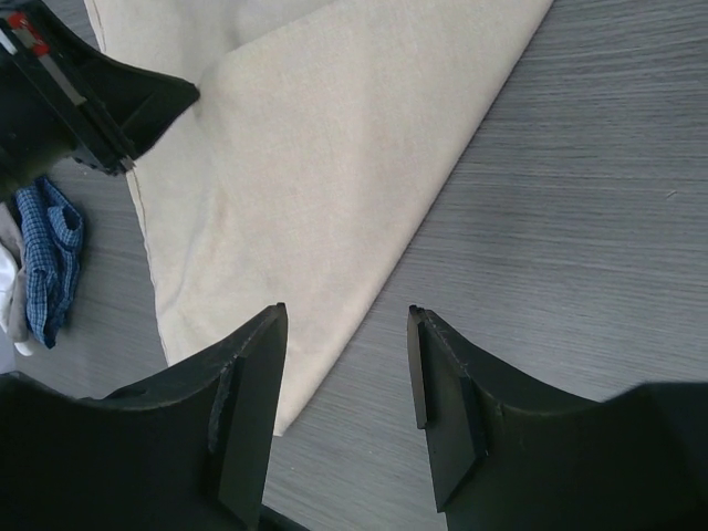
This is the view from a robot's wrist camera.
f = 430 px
Comparing the point at (205, 277) with the point at (507, 156), the object at greater depth is the point at (205, 277).
Seen from the camera, the point at (290, 28) lies at a depth of 32.8 cm.
Of the point at (597, 21) and the point at (303, 141), the shallower in depth is the point at (597, 21).
